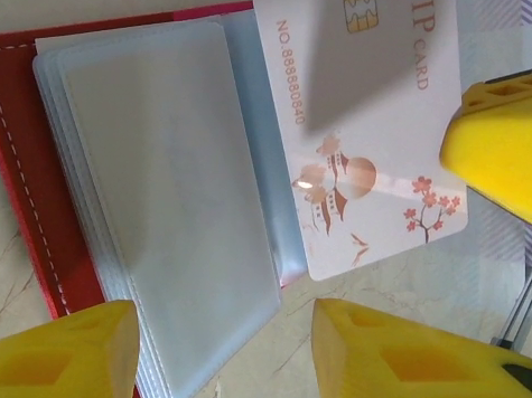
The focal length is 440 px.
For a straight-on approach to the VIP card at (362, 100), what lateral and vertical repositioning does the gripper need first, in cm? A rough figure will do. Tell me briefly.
4 centimetres right and 3 centimetres up to line up with the VIP card at (362, 100).
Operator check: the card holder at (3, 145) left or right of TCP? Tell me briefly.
Left for the card holder at (3, 145).
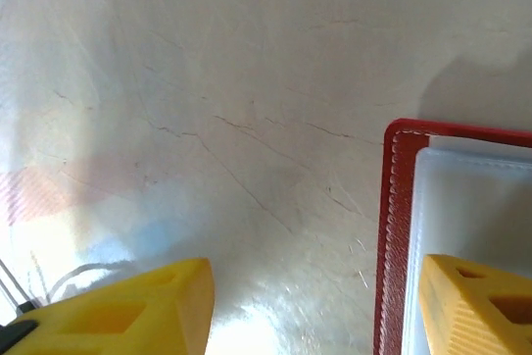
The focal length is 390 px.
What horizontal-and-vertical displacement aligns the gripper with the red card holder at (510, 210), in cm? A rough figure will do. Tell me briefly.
Jog 5 centimetres right and 1 centimetre up.
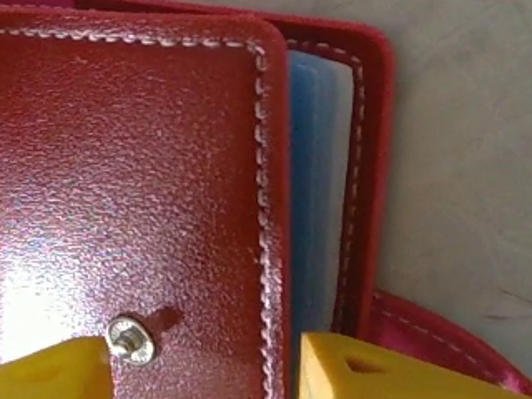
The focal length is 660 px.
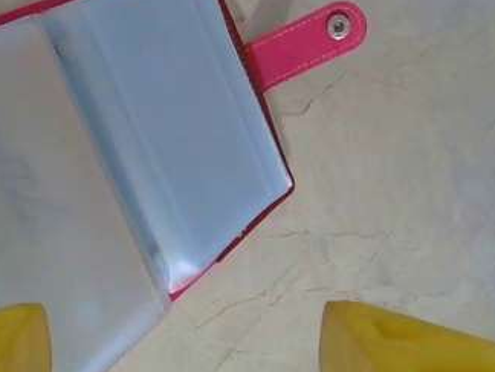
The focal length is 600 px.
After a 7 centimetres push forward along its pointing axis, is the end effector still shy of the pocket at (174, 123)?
Yes.
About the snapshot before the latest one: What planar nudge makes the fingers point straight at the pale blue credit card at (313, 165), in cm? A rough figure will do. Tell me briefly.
2 centimetres right and 3 centimetres up.
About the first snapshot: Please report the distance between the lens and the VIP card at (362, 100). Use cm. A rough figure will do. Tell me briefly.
The camera is 12 centimetres from the VIP card at (362, 100).
